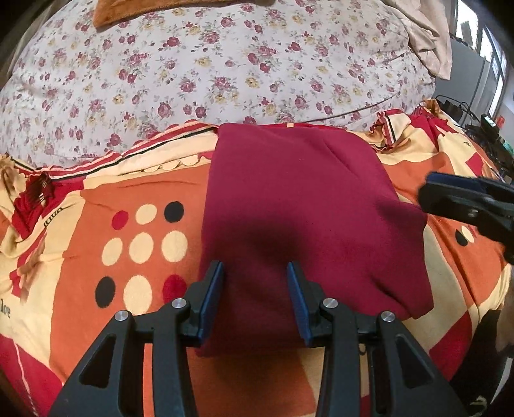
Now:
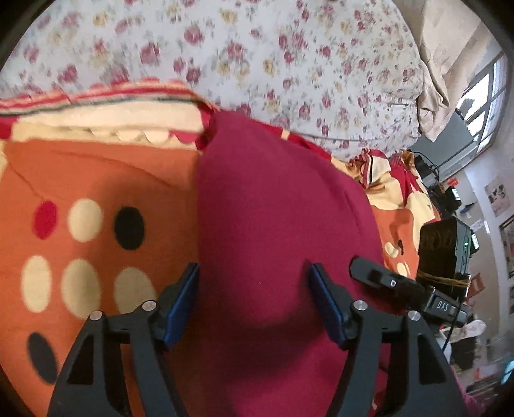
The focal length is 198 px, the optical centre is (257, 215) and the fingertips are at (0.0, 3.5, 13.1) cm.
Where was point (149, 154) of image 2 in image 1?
[186, 172]
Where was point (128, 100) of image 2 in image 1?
[163, 144]
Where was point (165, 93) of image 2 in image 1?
[186, 131]
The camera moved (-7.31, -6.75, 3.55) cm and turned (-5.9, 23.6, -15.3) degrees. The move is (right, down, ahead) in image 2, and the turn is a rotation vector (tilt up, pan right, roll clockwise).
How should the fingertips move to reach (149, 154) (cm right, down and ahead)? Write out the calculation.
Same point in image 1: (186, 172)
Lens distortion: too large to triangulate
Estimated depth ≈ 17.2 cm
Right of the camera ≈ -10.8 cm
Down from the camera ≈ -6.1 cm
Offset = (right, down, depth) − fingertips = (-10.8, -6.1, 17.2) − (0.0, 3.5, 13.1) = (-10.8, -9.6, 4.1) cm
Would the fingertips close on that exact spot? no
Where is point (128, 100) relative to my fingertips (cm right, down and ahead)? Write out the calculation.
Same point in image 1: (163, 144)
Lens distortion: too large to triangulate
Estimated depth ≈ 16.6 cm
Right of the camera ≈ -15.0 cm
Down from the camera ≈ -13.4 cm
Offset = (right, down, depth) − fingertips = (-15.0, -13.4, 16.6) − (0.0, 3.5, 13.1) = (-15.0, -16.9, 3.5) cm
Would the fingertips close on that exact spot? no
